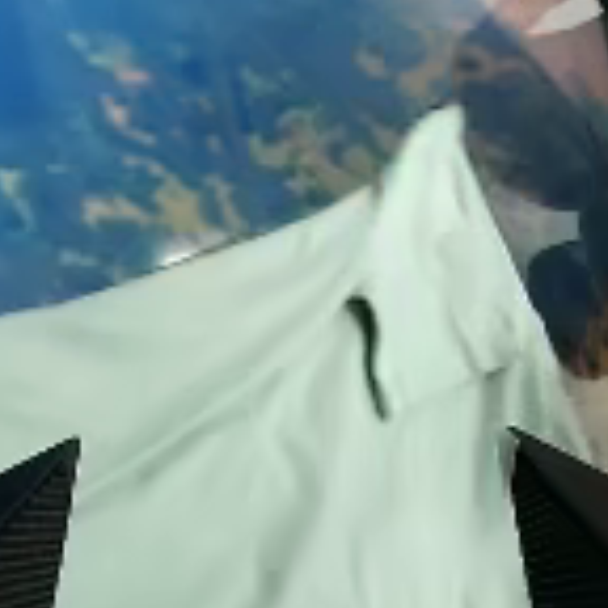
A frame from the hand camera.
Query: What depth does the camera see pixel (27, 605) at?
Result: 5.5 inches
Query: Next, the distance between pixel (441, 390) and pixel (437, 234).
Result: 4.2 inches
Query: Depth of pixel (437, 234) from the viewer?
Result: 26.7 inches
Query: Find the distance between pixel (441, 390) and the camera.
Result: 25.3 inches
